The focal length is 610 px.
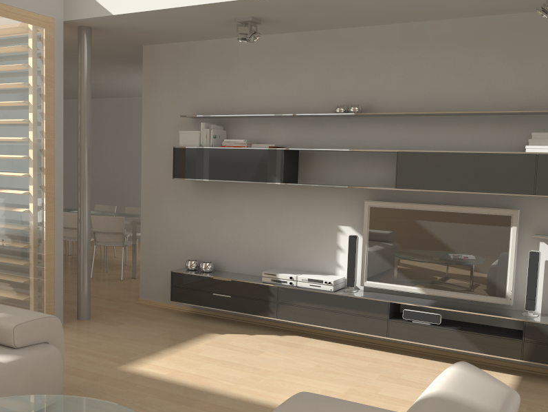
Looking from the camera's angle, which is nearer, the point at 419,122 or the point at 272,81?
the point at 419,122

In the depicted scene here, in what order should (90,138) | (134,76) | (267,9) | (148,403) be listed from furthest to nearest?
(134,76) → (90,138) → (267,9) → (148,403)

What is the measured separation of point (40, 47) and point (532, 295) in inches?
174

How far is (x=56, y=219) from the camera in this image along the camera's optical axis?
542 centimetres

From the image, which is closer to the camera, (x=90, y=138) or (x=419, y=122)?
(x=419, y=122)

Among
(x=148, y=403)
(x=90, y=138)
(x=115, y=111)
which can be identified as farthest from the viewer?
(x=115, y=111)

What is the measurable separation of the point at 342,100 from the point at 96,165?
7699mm

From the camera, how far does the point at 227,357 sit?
4.75 meters

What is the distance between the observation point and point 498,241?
4663 millimetres

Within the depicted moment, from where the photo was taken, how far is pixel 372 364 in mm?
4709

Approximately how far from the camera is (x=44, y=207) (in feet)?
17.4

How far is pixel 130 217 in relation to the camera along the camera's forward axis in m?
8.35

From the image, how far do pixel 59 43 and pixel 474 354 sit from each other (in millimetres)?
4365

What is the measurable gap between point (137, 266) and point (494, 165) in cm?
574

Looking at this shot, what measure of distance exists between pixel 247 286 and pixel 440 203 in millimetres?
1846

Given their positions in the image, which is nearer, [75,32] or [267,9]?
[267,9]

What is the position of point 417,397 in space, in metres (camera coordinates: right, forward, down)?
(0.95, 4.03, 1.28)

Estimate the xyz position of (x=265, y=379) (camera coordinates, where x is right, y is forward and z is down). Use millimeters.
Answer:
(-63, 4280, 1226)

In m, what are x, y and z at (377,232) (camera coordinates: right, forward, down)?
(0.87, 5.13, 0.22)

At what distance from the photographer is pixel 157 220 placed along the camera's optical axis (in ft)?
20.9

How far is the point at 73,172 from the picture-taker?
12188mm

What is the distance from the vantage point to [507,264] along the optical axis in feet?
15.2

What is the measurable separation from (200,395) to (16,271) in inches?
84.0
